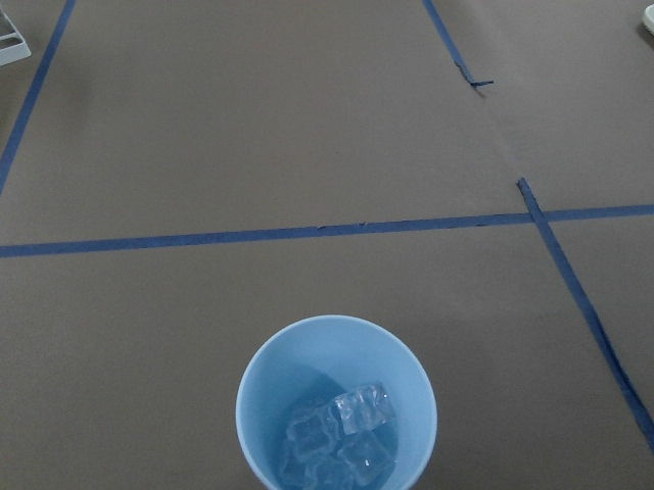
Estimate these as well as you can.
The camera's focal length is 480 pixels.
Operator: How far from the spot at (354, 173) is the spot at (563, 298), in m? Leave out the unit.
Robot: 0.176
Operator: Find the depth of the spot at (229, 80). Give it in m. Leave out the unit.
Robot: 0.442
Operator: Estimate how far the spot at (639, 334) lies from the spot at (427, 274) in the physical scene. Give it in m. Leave out the unit.
Robot: 0.138
Operator: At what distance from the camera does the spot at (535, 341) appear, in m? Leave out the unit.
Robot: 0.296
Operator: Need depth of the spot at (563, 298) from the camera. Give it in m. Leave out the unit.
Robot: 0.316
Operator: So how much further back is the spot at (427, 274) than the spot at (276, 358), then, in m? Leave out the unit.
Robot: 0.105
Operator: For the spot at (354, 173) and the spot at (639, 334), whose distance to the camera is larger?
Robot: spot at (354, 173)
